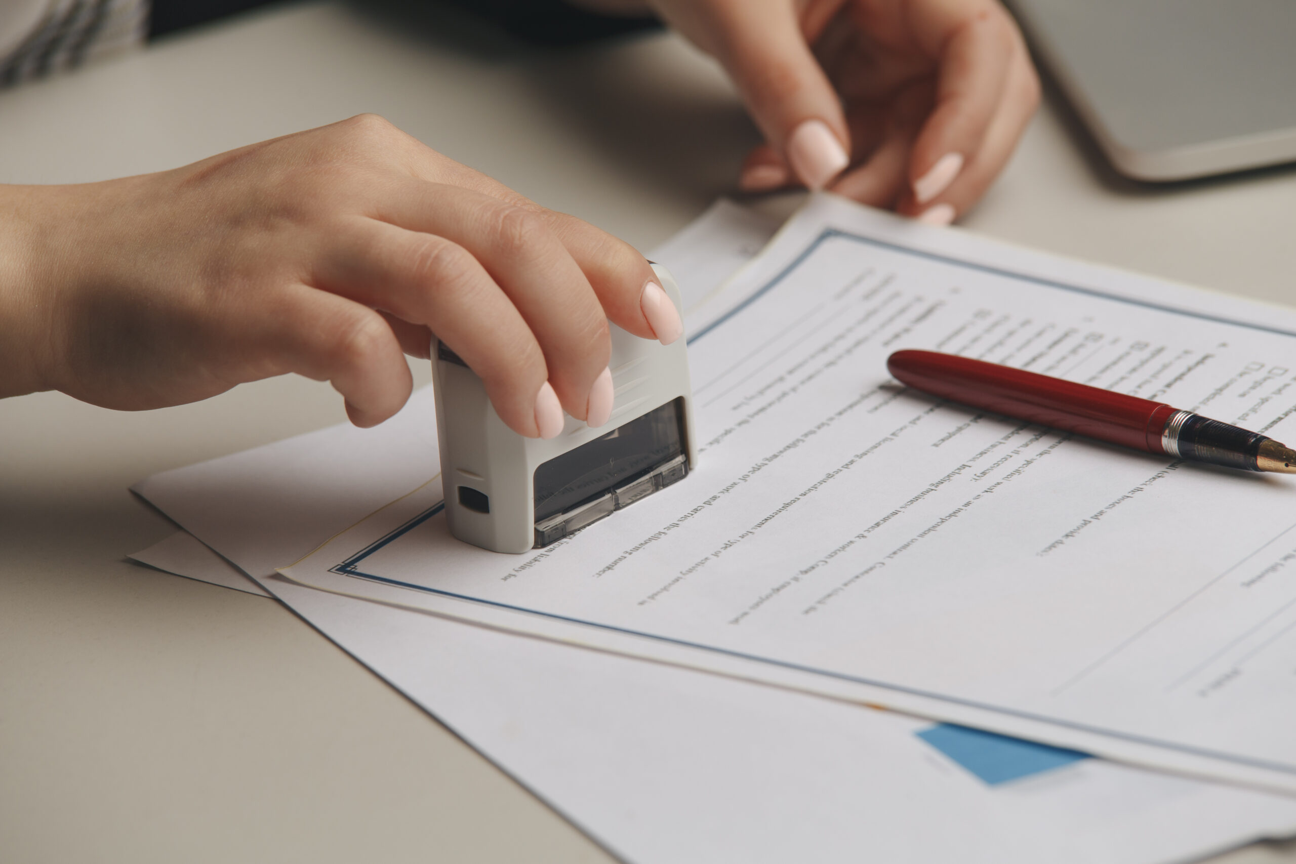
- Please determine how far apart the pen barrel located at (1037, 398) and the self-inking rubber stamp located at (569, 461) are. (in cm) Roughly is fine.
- roughly 12 cm
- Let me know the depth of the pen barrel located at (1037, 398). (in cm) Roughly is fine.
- Around 40 cm.
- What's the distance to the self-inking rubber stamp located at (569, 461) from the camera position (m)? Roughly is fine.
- Somewhere near 0.38 m.
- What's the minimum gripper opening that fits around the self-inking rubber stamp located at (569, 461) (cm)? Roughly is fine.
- I'd estimate 6 cm.
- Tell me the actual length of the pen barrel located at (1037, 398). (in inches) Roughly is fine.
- Estimated 3 in.
